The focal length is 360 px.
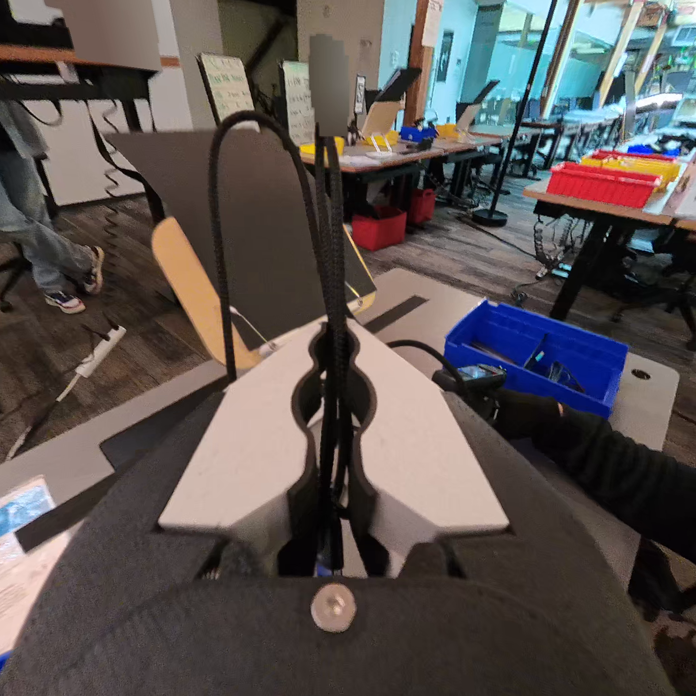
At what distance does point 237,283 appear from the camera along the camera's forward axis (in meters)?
0.526

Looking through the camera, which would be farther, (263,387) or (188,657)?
(263,387)

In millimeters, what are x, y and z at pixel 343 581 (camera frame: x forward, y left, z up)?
(51, 1, -34)

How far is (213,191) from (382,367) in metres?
0.170

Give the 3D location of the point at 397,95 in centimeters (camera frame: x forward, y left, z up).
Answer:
(262.8, -34.6, 180.0)

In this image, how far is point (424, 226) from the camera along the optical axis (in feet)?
12.566

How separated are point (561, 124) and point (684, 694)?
20.021 ft

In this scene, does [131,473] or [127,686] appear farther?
[131,473]

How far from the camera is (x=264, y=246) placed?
57.0 centimetres

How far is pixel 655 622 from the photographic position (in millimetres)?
453

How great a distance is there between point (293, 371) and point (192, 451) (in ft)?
0.117

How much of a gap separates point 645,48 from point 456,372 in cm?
755.2

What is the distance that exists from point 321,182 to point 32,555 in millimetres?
583

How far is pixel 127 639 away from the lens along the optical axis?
0.143 feet

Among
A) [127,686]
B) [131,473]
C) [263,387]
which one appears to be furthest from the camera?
[263,387]

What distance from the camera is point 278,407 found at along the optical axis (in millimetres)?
89

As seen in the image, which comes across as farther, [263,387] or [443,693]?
[263,387]

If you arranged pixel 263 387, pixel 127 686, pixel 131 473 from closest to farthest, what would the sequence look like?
pixel 127 686 → pixel 131 473 → pixel 263 387

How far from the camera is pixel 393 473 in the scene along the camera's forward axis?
7.2 cm

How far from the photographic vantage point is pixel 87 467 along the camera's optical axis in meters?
0.533

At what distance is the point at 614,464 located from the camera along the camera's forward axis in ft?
1.638

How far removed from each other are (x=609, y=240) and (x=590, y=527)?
2.735 m

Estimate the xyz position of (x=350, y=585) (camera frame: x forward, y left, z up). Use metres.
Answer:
(0.050, 0.000, -0.034)
